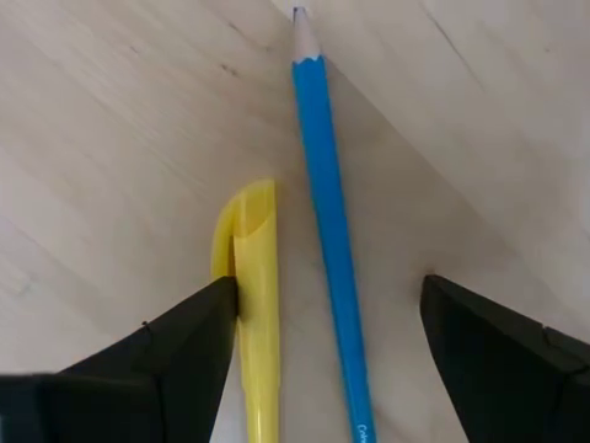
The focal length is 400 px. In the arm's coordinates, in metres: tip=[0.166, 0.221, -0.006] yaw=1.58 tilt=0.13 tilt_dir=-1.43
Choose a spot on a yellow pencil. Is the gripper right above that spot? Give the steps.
Yellow pencil: pixel (248, 283)
Going straight down, the gripper lands at: (328, 290)
Gap right in the picture: about -0.021 m
Gap up in the picture: about 0.004 m
Picture right, in the arm's axes = (cos(yaw), sin(yaw)) = (cos(1.58), sin(1.58)) = (-0.009, 1.000)
Picture up, in the arm's axes = (-sin(yaw), cos(yaw)) = (-1.000, -0.009)
Move = gap right * picture right + gap up * picture up = -0.021 * (-0.009, 1.000) + 0.004 * (-1.000, -0.009) = (-0.004, -0.021) m
Target = tip + move = (0.166, 0.221) + (-0.004, -0.021) = (0.162, 0.200) m
Distance to move = sqrt((-0.004)^2 + (-0.021)^2) = 0.021 m
Lined up (within 0.02 m)? 0.021 >= 0.02, so no
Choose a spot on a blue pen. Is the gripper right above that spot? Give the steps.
Blue pen: pixel (323, 211)
Going straight down, the gripper lands at: (328, 290)
Gap right in the picture: about -0.002 m
Gap up in the picture: about 0.024 m
Picture right, in the arm's axes = (cos(yaw), sin(yaw)) = (cos(1.58), sin(1.58)) = (-0.009, 1.000)
Picture up, in the arm's axes = (-sin(yaw), cos(yaw)) = (-1.000, -0.009)
Move = gap right * picture right + gap up * picture up = -0.002 * (-0.009, 1.000) + 0.024 * (-1.000, -0.009) = (-0.024, -0.002) m
Target = tip + move = (0.166, 0.221) + (-0.024, -0.002) = (0.142, 0.219) m
Distance to move = sqrt((-0.024)^2 + (-0.002)^2) = 0.024 m
Lined up (within 0.02 m)? 0.024 >= 0.02, so no
